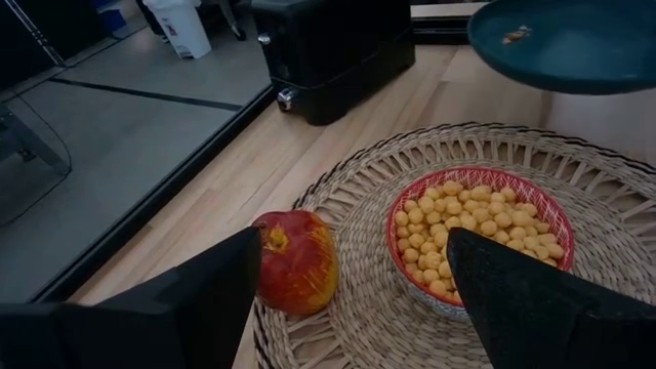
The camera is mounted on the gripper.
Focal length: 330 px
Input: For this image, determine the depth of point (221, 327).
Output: The depth is 3.0 inches.
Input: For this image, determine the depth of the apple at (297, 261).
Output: The depth is 8.7 inches.
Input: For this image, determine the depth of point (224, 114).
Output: The depth is 94.2 inches.
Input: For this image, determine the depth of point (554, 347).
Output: The depth is 2.5 inches.
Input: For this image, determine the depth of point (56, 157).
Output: The depth is 88.7 inches.
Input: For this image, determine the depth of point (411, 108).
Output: The depth is 18.1 inches.
